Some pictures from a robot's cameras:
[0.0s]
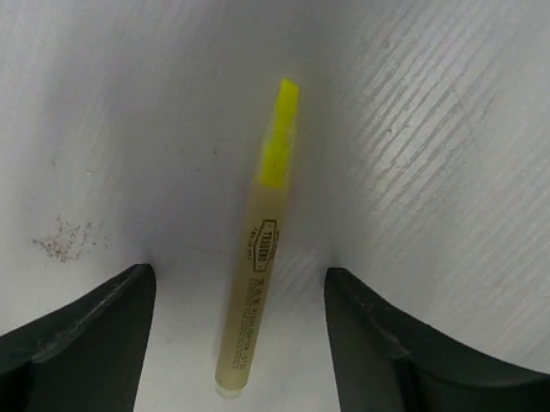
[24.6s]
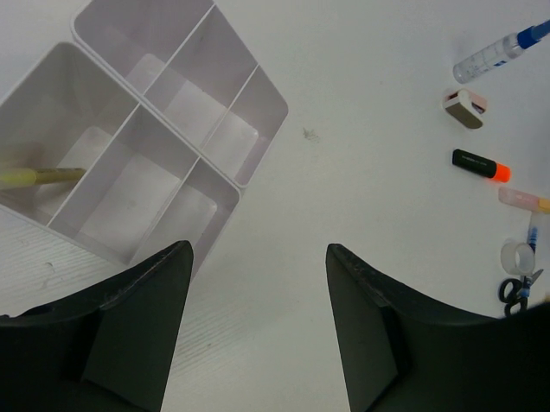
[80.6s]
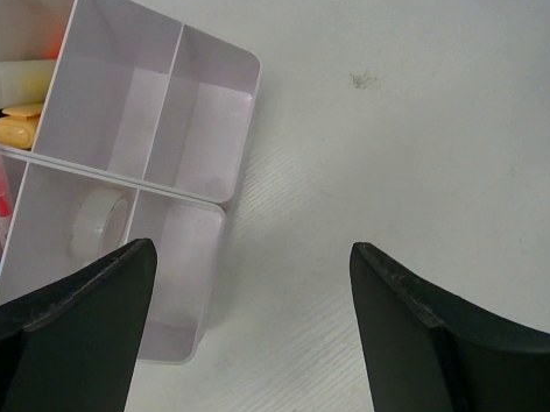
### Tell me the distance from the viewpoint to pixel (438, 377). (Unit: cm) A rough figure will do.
8

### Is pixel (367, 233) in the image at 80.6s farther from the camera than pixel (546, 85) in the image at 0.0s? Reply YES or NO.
YES

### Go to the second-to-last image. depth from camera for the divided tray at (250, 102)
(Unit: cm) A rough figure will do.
32

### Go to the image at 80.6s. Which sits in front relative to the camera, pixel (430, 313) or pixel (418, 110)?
pixel (430, 313)

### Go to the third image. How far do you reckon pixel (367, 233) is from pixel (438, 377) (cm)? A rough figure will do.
27

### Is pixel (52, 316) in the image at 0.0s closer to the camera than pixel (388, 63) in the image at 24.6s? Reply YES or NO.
YES

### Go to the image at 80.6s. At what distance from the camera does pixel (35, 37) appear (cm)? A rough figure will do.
26

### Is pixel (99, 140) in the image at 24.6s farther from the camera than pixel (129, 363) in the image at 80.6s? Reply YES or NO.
YES

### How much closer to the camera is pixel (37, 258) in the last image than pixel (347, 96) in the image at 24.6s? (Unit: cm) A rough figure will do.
18

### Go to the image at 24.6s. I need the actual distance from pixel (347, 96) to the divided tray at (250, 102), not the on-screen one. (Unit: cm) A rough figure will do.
16

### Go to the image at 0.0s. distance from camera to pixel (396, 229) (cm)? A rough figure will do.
14

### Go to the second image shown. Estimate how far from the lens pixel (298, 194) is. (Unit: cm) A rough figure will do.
38

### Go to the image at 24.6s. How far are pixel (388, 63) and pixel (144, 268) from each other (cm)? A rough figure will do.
46

